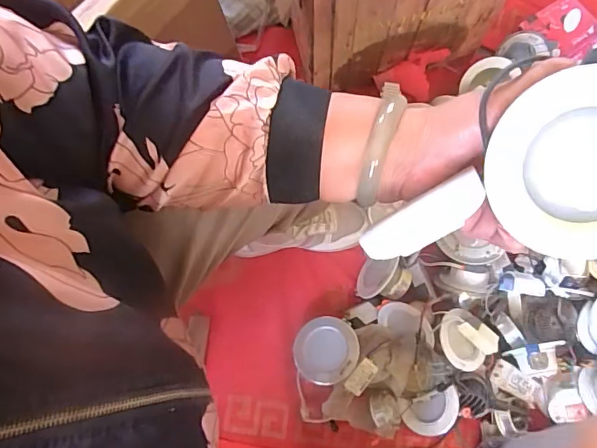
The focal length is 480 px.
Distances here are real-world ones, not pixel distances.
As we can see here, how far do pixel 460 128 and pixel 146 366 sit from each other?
0.220m

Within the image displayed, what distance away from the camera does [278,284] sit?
0.828 m

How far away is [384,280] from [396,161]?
45.4 centimetres

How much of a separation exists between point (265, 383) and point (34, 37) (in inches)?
25.26

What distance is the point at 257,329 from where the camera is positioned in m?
0.816

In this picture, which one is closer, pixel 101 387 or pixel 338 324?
pixel 101 387

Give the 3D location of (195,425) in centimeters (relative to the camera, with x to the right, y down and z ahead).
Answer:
(-6.0, 11.7, 28.4)

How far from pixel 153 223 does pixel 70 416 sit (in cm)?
19.0

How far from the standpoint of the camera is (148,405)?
259 mm

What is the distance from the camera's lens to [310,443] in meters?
0.756

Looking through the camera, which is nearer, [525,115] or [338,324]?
[525,115]

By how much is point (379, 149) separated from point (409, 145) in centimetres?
1.9

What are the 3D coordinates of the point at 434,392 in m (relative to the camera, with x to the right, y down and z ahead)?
(0.207, 0.256, 0.713)

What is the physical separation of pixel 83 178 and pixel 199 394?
0.146 m

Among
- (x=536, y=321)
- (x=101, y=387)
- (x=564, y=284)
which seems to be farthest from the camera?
(x=536, y=321)

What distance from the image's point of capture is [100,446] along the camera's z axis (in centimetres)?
23.3

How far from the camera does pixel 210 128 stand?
0.295 metres

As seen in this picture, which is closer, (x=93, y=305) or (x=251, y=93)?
(x=93, y=305)

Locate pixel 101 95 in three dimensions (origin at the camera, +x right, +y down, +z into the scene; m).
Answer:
(-0.110, -0.072, 0.279)

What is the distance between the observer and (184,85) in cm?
29.4

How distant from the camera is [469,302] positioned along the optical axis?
745 millimetres

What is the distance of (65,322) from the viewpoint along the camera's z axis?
0.760 ft

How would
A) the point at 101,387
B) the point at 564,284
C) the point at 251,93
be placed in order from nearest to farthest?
the point at 101,387 < the point at 251,93 < the point at 564,284
